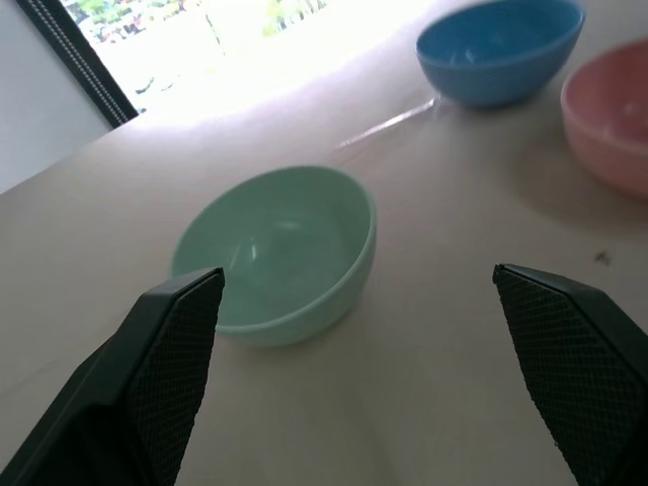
For my depth test, please say which of point (196, 259) and point (422, 56) is the farther object. Reply in plain English.
=> Farther: point (422, 56)
Quick one: the green bowl near (277, 253) or point (407, 113), which is farther out from the camera? Reply in plain English.
=> Point (407, 113) is further.
Please verify whether the lens is less than 70 centimeters from point (424, 164). Write 1 for yes and 0 for no.
=> 1
